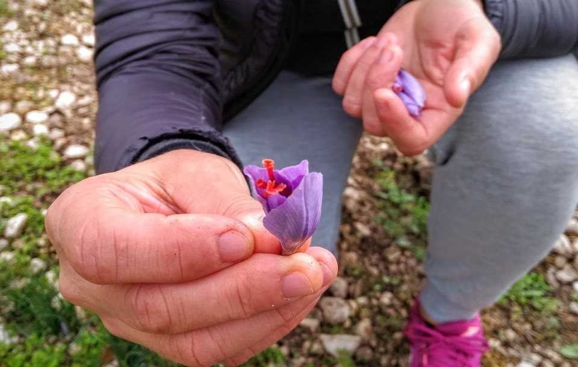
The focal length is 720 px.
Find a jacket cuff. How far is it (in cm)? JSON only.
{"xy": [180, 145], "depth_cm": 49.7}
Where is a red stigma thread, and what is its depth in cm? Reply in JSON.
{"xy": [271, 181], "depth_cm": 38.0}
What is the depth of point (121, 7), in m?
0.573
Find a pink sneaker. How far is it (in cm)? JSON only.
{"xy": [445, 342], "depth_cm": 69.5}
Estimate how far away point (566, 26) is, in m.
0.589
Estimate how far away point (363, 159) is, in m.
0.923
